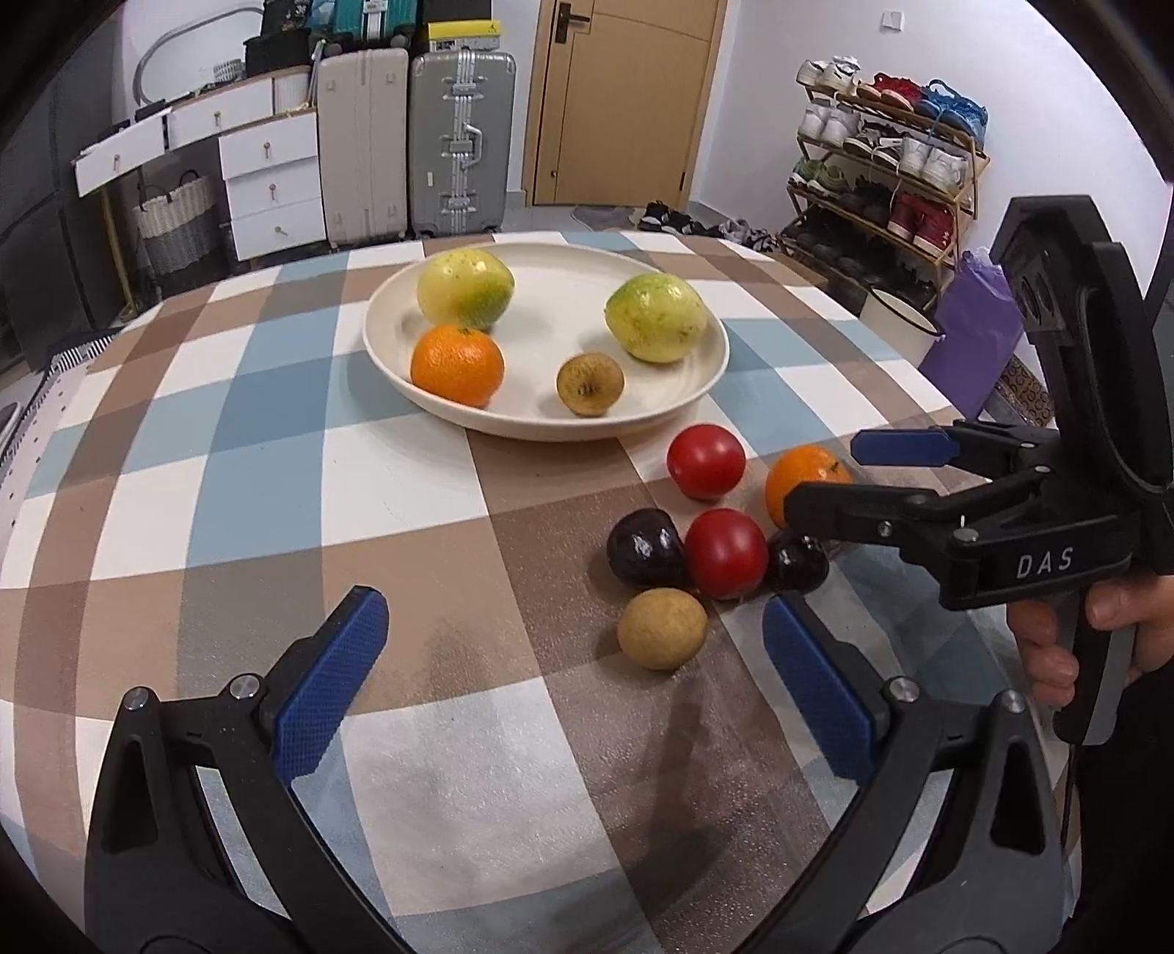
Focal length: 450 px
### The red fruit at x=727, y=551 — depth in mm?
138 millimeters

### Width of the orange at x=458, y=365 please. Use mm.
40 millimeters

